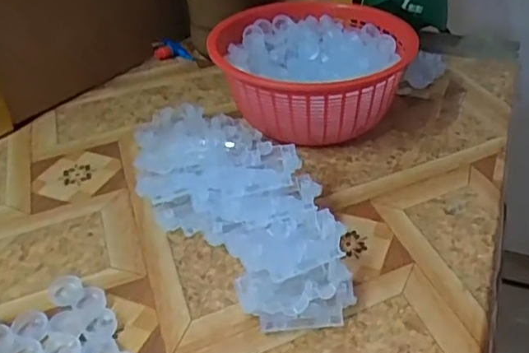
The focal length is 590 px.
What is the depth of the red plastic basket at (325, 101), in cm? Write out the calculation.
Endpoints: (207, 49), (418, 49)
Real span ≈ 20.5 cm
Apparent span = 418 - 207 = 211 px
Depth = focal length × real span / apparent span = 590 × 20.5 / 211 = 57.3 cm
